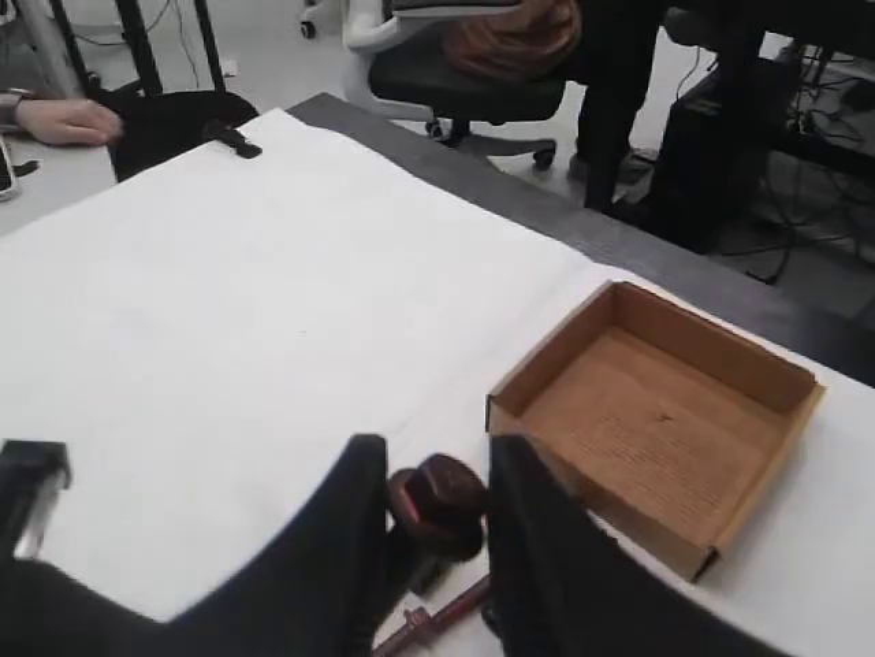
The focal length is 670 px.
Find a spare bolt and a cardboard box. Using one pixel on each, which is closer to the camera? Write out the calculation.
Spare bolt: pixel (431, 623), depth ≈ 34.5 cm
Cardboard box: pixel (670, 412), depth ≈ 45.6 cm
Compare the depths: 34.5 < 45.6
Closer to the camera: spare bolt
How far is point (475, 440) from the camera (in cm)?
43.9
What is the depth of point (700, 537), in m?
0.39
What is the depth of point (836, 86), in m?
2.32
